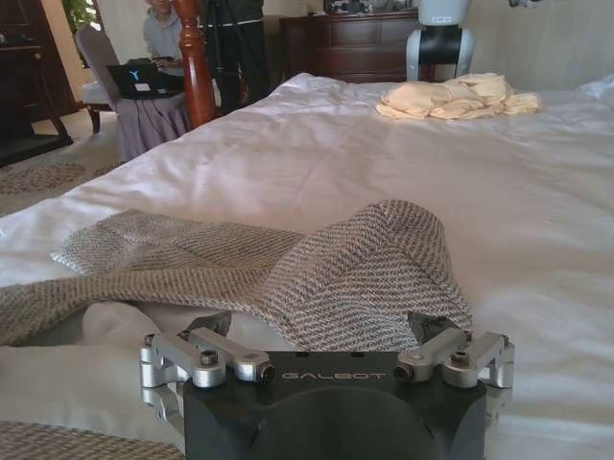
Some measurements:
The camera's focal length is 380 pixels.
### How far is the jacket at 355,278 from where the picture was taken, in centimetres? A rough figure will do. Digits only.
26

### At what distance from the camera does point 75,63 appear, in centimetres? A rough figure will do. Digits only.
455

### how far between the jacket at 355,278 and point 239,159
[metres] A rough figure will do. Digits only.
0.50

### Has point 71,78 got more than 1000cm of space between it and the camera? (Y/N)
N

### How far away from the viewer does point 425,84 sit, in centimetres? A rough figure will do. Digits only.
98

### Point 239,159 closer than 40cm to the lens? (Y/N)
N

